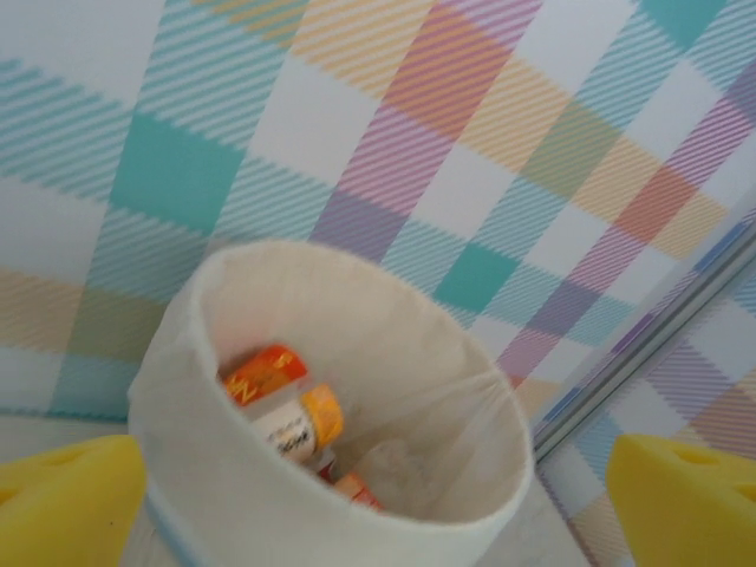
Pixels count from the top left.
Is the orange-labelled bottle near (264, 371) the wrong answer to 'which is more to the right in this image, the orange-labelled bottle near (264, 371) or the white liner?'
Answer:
yes
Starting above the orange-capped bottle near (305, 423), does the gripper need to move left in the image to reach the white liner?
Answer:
no
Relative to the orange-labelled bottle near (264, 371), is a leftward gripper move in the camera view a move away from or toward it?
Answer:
toward
